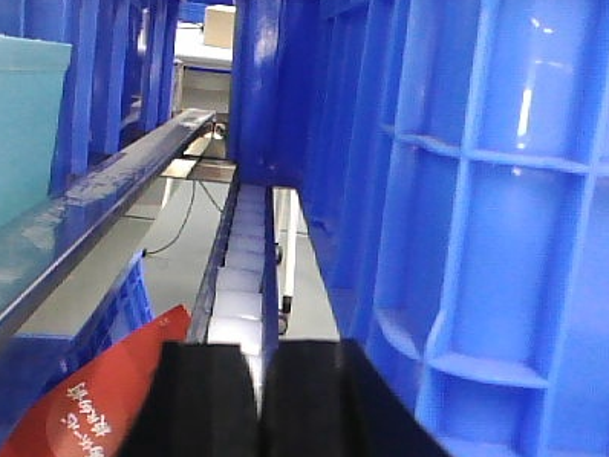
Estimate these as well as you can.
[request] Which sits in front relative to the camera, the ribbed royal-blue crate near (562, 152) or the roller track near (240, 249)?
[reply] the ribbed royal-blue crate
[request] Give the depth of the spot at (167, 436) relative to the camera.
[reply] 8.6 centimetres
[request] The spot at (210, 366) — depth?
[reply] 9.9 centimetres
[request] What distance is the spot at (533, 393) from the camera at?
[reply] 20.4 centimetres
[request] What's the camera depth reading for the spot at (600, 150)?
[reply] 18.7 centimetres
[request] What depth does the camera see the spot at (236, 399) at?
[reply] 9.4 centimetres
[request] Distance of the spot at (447, 433) from the lens?
[reply] 21.4 centimetres
